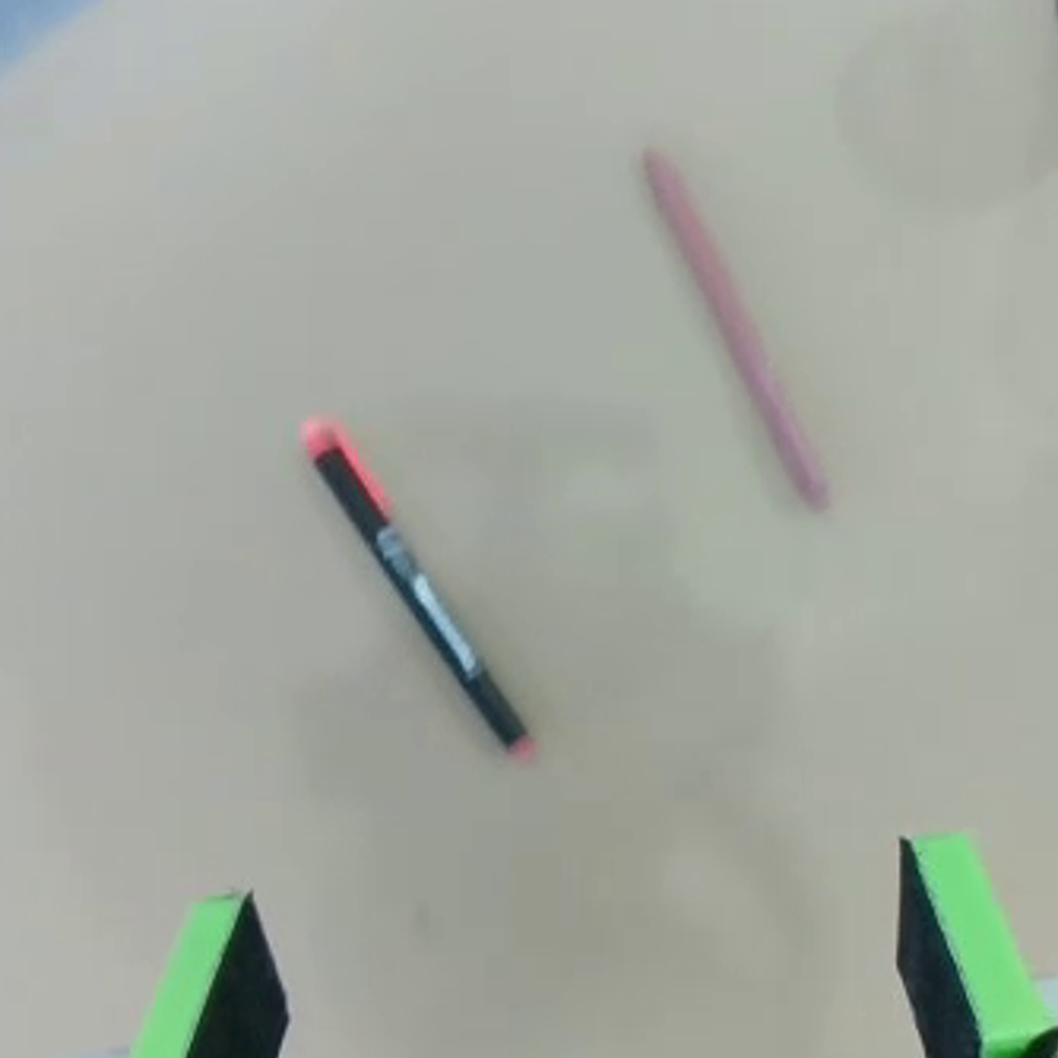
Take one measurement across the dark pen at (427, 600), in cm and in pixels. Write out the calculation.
Real size ≈ 13.7 cm
Edges: (309, 422), (525, 746)
Apparent size = √((525 − 309)² + (746 − 422)²) = 389 px
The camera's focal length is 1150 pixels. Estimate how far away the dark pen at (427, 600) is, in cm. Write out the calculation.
Depth = focal length × real size ÷ apparent size = 1150 × 13.7 ÷ 389 = 40.5 cm
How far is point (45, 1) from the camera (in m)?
1.378
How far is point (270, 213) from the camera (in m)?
0.404
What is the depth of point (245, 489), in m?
0.405
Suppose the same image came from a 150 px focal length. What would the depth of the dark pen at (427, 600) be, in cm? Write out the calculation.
Depth = focal length × real size ÷ apparent size = 150 × 13.7 ÷ 389 = 5.3 cm
